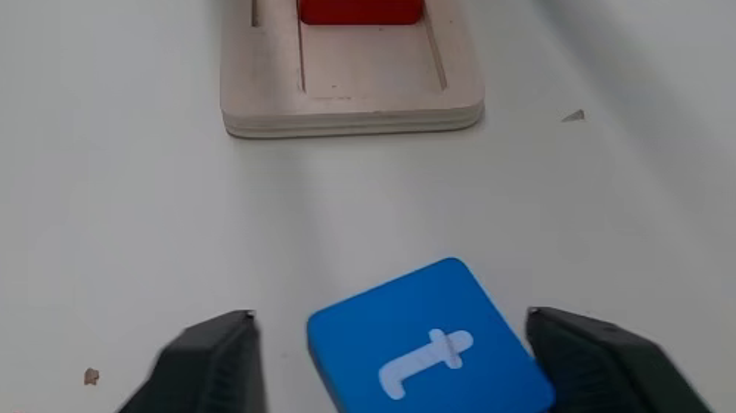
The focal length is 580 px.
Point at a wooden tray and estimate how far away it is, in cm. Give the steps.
Pixel: (295, 78)
Endpoints: (223, 29), (466, 29)
Size in pixels = 466 - 223 = 243 px
True size ≈ 5.9 cm
Depth = focal length × true size / size in pixels = 580 × 5.9 / 243 = 14.1 cm
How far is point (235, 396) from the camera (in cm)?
9.0
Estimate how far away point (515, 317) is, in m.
0.11
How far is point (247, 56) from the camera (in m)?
0.13
